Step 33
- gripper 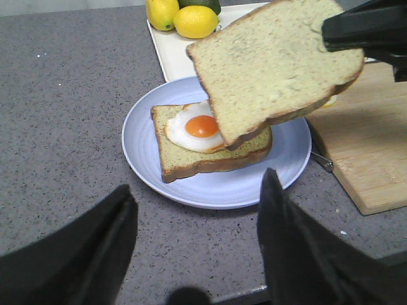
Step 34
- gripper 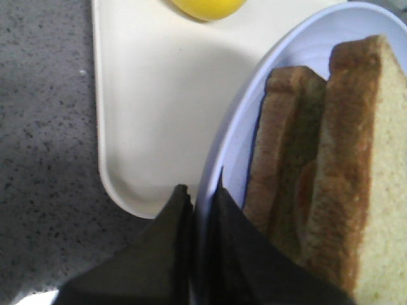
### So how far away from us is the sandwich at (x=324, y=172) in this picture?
13.3 cm.

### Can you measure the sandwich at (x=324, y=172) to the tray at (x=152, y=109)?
13.6 cm.

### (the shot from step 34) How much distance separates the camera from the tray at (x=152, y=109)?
22.9 cm.

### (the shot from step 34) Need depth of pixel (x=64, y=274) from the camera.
17.1 cm.

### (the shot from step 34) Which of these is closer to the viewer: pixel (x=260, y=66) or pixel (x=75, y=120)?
Pixel (x=260, y=66).

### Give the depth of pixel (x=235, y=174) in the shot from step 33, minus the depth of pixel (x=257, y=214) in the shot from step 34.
20.8 cm.

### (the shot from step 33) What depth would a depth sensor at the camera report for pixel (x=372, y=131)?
39.4 cm.

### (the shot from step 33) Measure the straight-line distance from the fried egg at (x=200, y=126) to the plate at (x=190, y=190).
7.8 cm.

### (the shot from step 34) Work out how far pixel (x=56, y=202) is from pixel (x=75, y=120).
5.1 cm.

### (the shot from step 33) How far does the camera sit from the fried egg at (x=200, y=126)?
37.2 cm.

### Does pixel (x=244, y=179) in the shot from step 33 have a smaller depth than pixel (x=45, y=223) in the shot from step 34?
No.

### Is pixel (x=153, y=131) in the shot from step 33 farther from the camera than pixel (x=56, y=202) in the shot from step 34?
Yes.

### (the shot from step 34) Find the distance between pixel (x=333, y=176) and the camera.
12.9 cm.

